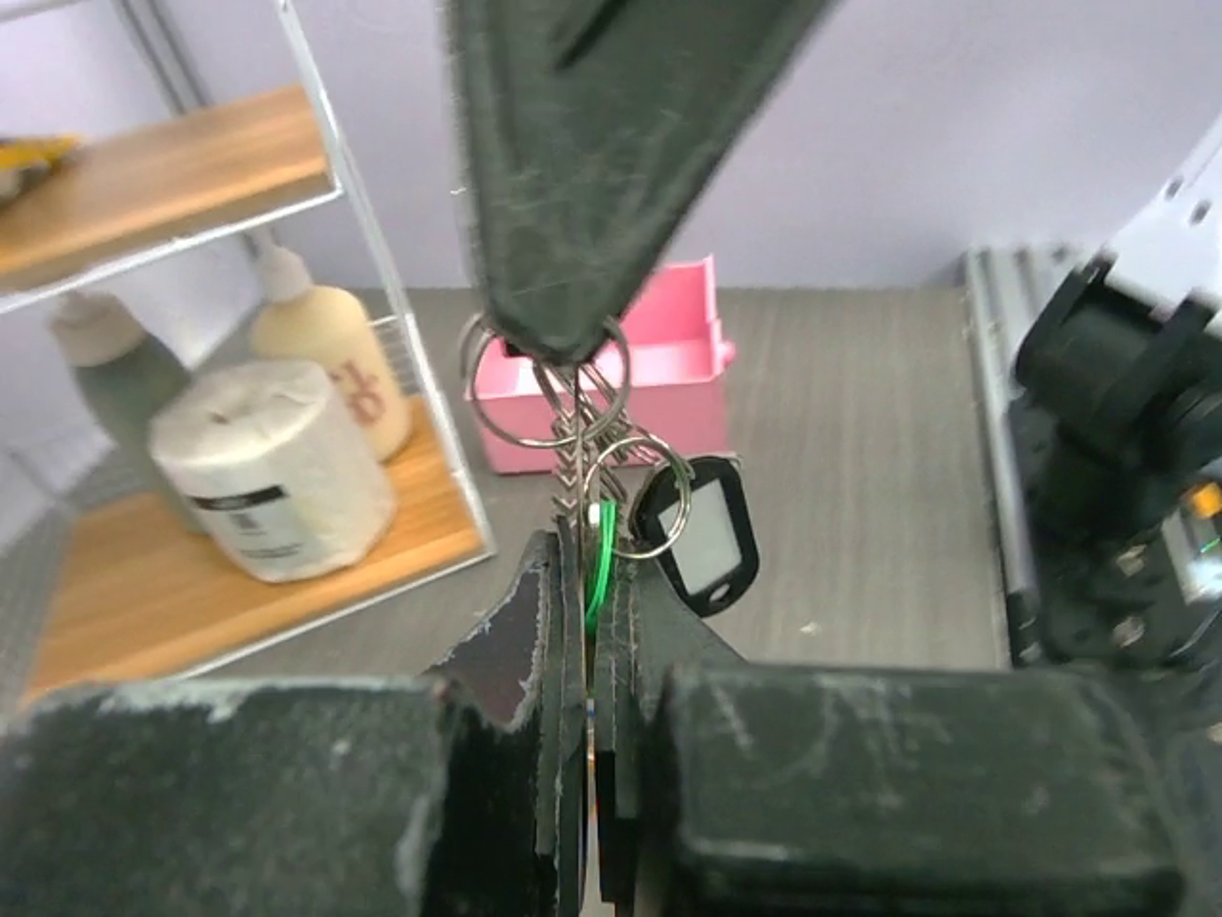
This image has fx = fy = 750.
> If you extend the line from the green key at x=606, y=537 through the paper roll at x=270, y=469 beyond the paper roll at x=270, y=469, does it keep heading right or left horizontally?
left
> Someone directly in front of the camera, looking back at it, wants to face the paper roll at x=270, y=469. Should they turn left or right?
right
